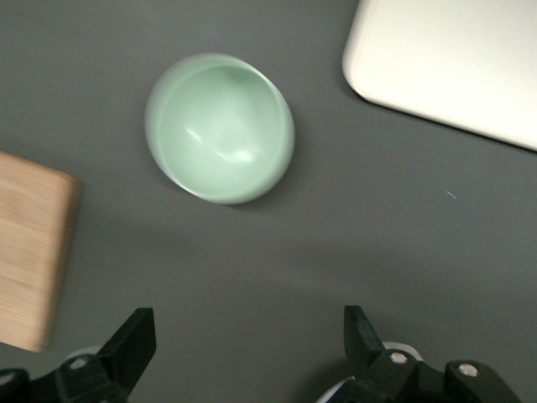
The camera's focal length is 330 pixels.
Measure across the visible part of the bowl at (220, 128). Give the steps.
Real size: about 13.5 cm
Opposite edges: (181, 186), (258, 71)
Size in the image = sqrt((258 - 181)^2 + (186 - 71)^2) = 138 px
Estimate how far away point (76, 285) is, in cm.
41.3
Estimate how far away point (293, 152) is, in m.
0.367
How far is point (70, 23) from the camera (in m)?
0.357
